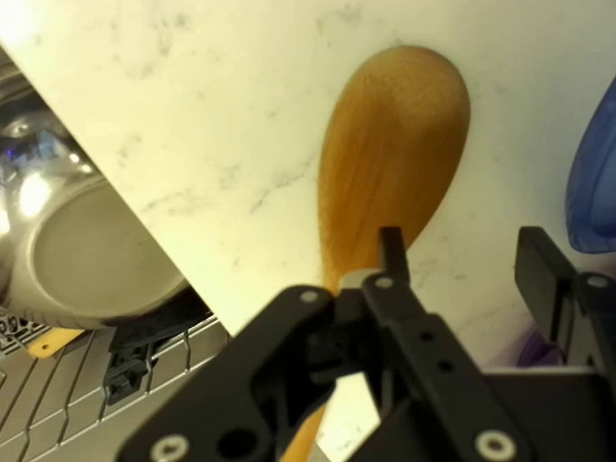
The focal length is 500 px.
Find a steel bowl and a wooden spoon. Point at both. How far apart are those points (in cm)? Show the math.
Steel bowl: pixel (64, 221), depth ≈ 39.2 cm
Wooden spoon: pixel (398, 126), depth ≈ 20.0 cm
Offset across the image ≈ 25.5 cm
Depth offset = 39.2 - 20.0 = 19.2 cm
Distance = √(offset across the image² + depth offset²) = √(25.5² + 19.2²) = 31.9 cm
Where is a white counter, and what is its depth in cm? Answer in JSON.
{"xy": [206, 105], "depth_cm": 18.5}
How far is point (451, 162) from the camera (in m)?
0.217
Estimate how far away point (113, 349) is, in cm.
50.1
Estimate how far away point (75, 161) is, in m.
0.403
